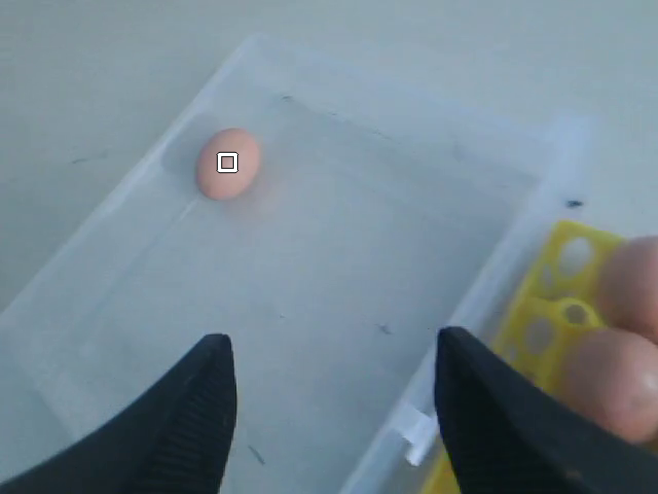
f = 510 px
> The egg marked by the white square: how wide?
Just about 1.7 inches.
